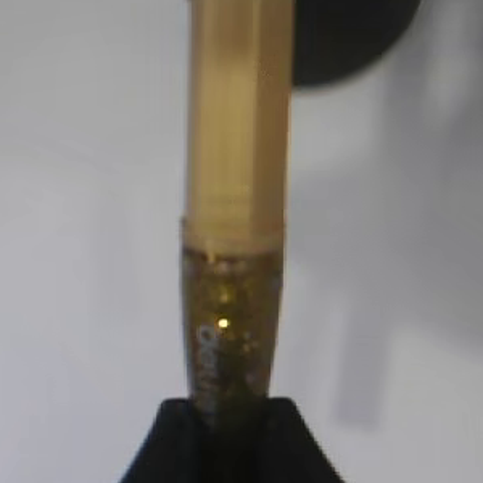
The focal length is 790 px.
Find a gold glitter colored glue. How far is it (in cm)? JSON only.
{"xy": [243, 20], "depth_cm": 9.1}
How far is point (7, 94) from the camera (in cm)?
29.3
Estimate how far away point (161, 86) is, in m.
0.279
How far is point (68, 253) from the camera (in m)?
0.282
